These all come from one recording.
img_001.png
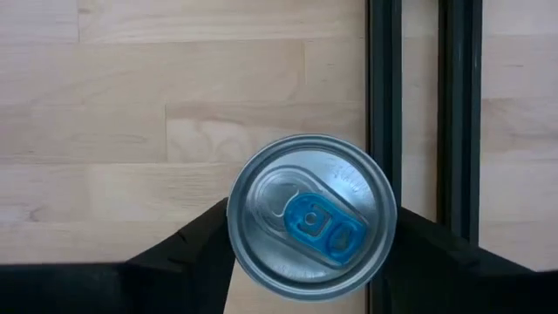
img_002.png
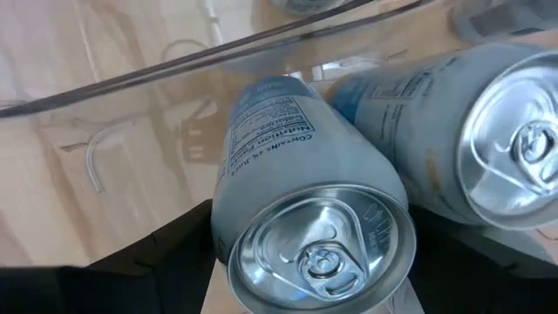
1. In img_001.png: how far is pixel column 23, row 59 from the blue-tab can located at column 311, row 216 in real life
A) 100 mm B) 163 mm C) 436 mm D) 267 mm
D) 267 mm
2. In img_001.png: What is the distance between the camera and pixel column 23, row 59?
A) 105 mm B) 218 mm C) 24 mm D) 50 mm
B) 218 mm
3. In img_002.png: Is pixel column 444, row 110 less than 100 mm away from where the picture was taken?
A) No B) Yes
B) Yes
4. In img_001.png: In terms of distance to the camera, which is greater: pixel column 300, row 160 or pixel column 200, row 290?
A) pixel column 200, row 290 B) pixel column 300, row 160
B) pixel column 300, row 160
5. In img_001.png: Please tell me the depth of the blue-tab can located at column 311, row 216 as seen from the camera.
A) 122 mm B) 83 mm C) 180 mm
B) 83 mm
